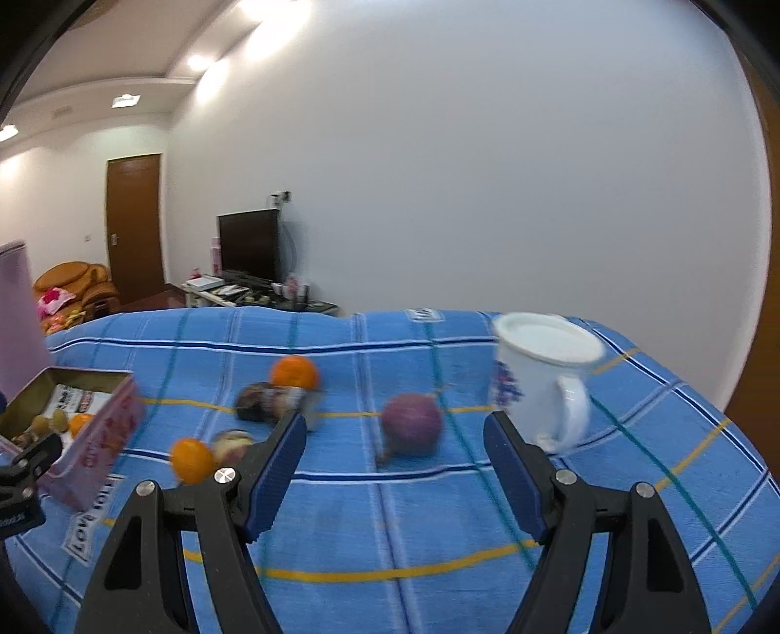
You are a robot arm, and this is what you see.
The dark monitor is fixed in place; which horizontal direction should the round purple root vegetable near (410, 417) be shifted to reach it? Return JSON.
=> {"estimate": "left"}
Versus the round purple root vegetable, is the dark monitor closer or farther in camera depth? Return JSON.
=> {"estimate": "farther"}
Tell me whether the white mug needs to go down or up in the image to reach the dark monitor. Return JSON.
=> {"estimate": "up"}
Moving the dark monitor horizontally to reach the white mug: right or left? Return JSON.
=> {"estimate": "right"}
